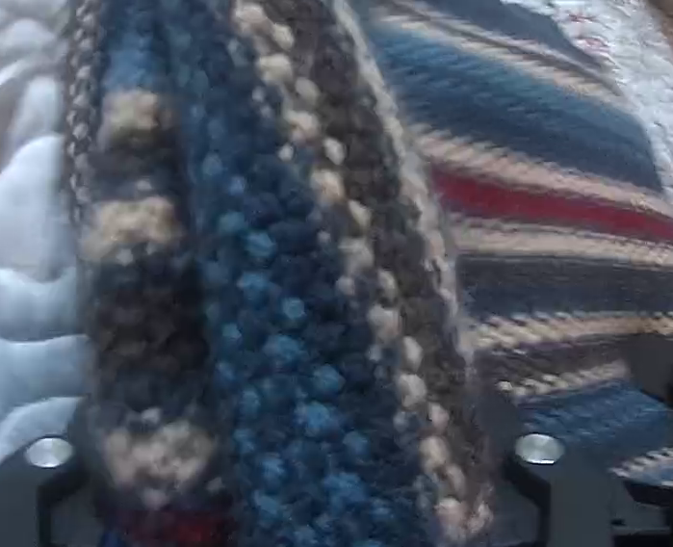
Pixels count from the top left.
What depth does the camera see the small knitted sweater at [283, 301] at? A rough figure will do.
About 8 centimeters.
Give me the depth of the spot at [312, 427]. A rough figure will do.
About 7 centimeters.
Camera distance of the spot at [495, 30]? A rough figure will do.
About 17 centimeters.
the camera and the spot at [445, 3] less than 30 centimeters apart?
Yes.
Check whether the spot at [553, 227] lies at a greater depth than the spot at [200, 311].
Yes.
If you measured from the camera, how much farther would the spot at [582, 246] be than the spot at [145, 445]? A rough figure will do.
About 9 centimeters.
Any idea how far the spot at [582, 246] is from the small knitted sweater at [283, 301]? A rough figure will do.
About 12 centimeters.
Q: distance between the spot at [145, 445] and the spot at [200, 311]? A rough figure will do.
About 2 centimeters.
